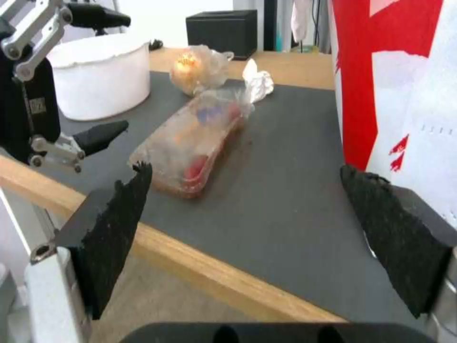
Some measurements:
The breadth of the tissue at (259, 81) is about 5.3 cm.
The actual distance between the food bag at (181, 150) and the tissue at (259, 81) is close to 22.4 cm.
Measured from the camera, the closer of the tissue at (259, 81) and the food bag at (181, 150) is the food bag.
